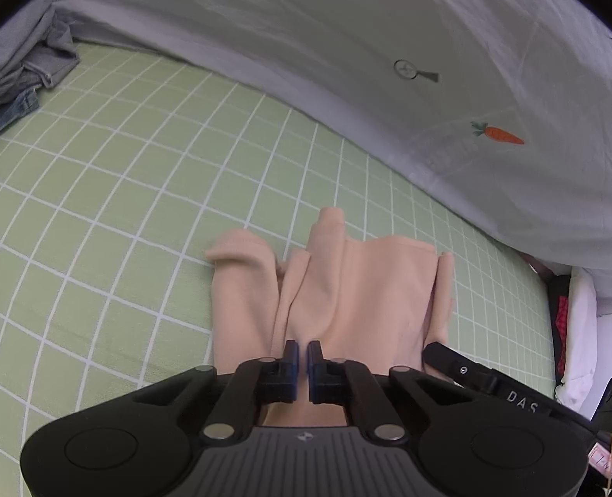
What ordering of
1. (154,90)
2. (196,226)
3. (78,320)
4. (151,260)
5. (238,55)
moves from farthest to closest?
(238,55) → (154,90) → (196,226) → (151,260) → (78,320)

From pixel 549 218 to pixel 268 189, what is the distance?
1.361 feet

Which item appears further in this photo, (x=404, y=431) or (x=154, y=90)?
(x=154, y=90)

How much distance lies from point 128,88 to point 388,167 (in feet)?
1.153

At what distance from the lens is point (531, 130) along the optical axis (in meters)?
0.247

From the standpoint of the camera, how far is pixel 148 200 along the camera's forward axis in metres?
0.211

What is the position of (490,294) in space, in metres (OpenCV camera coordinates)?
(0.294, 0.065, 0.389)

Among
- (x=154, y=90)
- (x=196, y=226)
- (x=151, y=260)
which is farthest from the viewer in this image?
(x=154, y=90)

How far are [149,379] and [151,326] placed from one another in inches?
1.43

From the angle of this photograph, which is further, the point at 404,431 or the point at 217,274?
the point at 217,274

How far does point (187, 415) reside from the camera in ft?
0.212

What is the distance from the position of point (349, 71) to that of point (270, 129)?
119 millimetres

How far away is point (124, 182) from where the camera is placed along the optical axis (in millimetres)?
208

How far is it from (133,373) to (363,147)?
0.358 meters

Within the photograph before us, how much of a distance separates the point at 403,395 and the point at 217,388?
0.061 m

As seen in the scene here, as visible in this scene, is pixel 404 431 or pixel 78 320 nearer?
pixel 404 431

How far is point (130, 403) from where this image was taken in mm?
61

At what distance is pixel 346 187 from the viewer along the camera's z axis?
0.322 metres

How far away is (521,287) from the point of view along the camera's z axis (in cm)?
47.2

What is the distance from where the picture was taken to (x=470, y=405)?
0.062 metres

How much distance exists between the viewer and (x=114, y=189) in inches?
7.90

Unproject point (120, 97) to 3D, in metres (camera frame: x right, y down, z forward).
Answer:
(-0.202, -0.175, 0.241)

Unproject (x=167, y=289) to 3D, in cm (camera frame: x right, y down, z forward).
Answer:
(-9.9, 2.7, 19.0)
